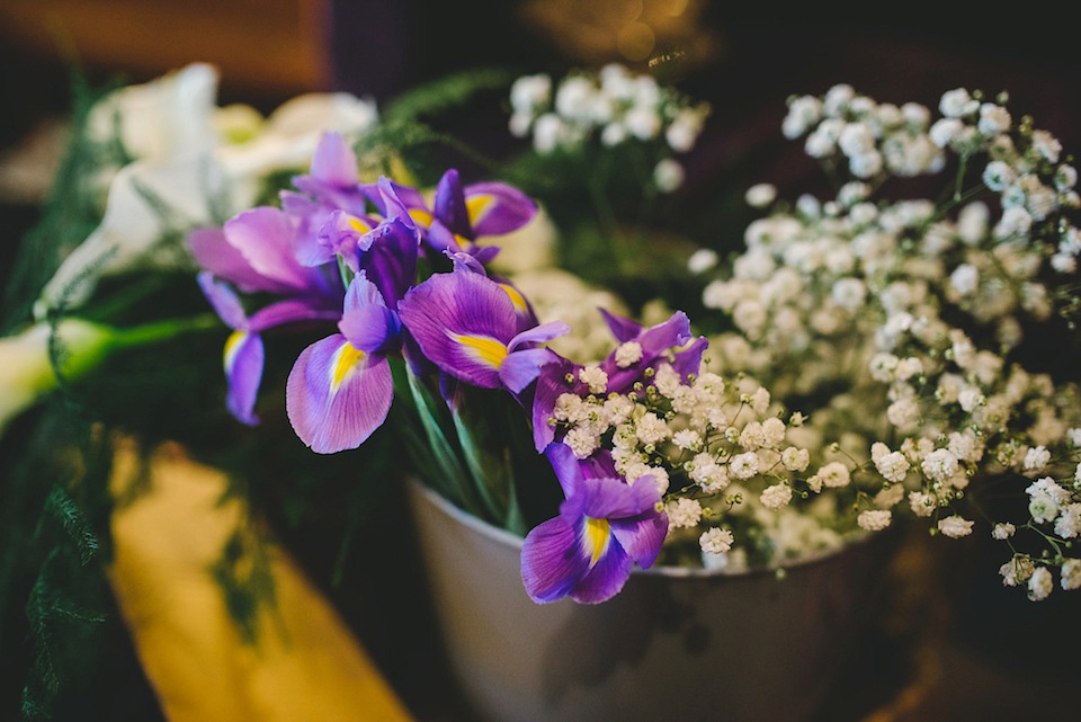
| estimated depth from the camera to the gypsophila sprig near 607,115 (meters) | 0.44 |
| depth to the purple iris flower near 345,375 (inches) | 12 |
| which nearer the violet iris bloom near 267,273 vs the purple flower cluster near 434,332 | purple flower cluster |
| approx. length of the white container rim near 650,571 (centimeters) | 15 |
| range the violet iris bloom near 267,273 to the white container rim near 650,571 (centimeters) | 16 |
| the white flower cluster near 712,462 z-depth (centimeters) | 30 |
